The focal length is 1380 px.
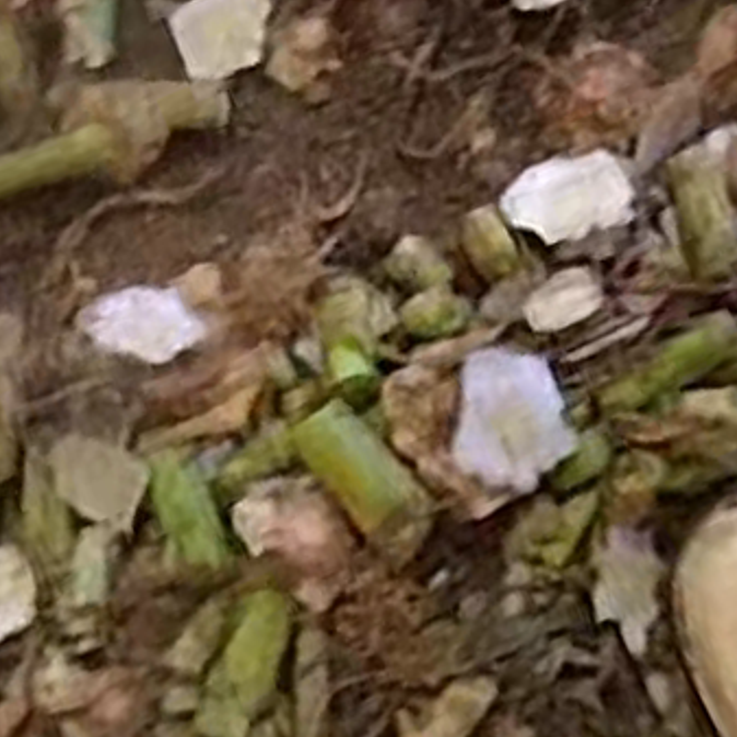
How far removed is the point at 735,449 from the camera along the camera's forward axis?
1.488ft

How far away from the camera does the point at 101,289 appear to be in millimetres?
502

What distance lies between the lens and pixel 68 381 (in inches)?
19.35

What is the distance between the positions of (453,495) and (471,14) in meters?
0.177

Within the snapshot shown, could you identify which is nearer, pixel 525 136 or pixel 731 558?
pixel 731 558

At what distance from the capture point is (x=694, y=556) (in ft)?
1.555

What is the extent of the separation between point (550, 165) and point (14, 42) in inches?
7.88

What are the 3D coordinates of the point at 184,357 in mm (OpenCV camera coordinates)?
(-63, -4, 477)

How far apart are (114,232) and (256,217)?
0.173 ft

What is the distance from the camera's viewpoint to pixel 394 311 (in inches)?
19.36

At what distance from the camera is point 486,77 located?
1.652ft

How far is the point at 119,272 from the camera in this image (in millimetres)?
505

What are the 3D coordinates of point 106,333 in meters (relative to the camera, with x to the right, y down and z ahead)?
(-0.090, -0.012, 0.472)

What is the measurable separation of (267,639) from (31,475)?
0.100 meters

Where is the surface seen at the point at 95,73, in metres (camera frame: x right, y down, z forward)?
(-0.098, -0.105, 0.483)

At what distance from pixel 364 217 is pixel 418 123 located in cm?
4.2

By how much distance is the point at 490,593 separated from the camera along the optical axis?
0.483m

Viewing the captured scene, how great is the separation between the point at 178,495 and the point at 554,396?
129 mm

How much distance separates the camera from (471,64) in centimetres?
50.3
